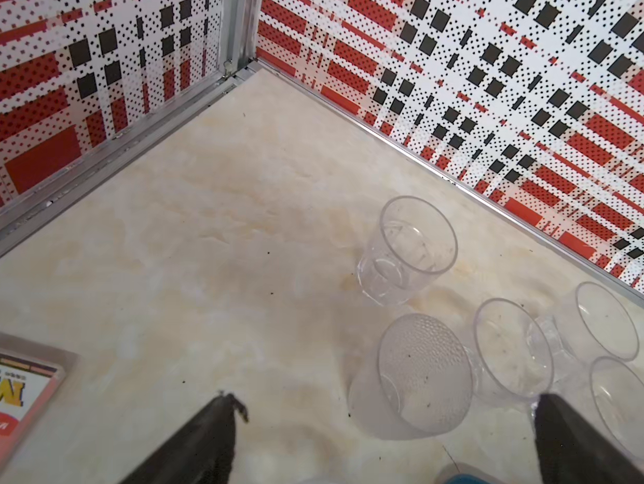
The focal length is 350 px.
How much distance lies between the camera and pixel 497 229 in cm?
49.9

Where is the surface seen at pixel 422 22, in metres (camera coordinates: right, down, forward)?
(0.134, -0.273, 0.431)

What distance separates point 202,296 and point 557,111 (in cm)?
49.1

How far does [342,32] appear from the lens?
485 mm

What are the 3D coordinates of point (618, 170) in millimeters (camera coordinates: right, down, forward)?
(441, -98, 446)

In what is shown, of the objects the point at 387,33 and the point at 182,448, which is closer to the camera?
the point at 182,448

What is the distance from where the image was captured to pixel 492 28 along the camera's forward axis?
39.9 cm

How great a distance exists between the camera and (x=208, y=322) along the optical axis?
0.327 meters

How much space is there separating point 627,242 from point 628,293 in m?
0.090

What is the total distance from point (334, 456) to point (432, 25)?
468 mm

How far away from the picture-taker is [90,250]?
33.5 cm

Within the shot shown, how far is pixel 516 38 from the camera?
0.394 m

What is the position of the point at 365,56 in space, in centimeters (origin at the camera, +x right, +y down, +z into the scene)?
(6.6, -25.7, 49.8)

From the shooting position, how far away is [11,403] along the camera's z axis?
257 mm

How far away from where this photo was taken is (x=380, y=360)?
0.797 feet

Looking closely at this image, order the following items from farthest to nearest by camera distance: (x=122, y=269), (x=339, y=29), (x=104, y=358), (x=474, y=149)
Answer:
(x=474, y=149), (x=339, y=29), (x=122, y=269), (x=104, y=358)

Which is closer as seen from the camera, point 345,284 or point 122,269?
point 122,269

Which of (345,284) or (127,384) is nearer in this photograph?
(127,384)

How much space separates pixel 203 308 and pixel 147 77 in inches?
11.18

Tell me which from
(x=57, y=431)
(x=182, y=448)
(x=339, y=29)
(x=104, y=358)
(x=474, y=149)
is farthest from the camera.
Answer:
(x=474, y=149)

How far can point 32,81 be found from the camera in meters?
0.335

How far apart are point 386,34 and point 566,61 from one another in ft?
0.786

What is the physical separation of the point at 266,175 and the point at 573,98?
1.362ft
